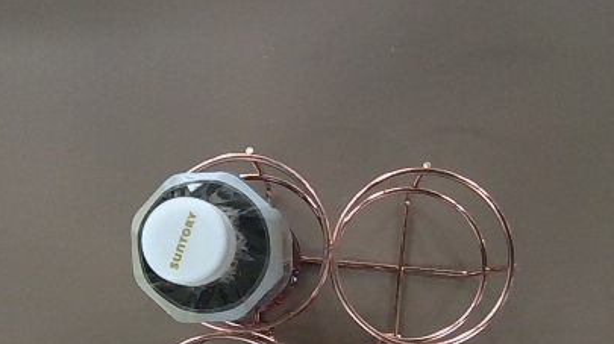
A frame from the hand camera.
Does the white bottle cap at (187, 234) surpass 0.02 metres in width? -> Yes
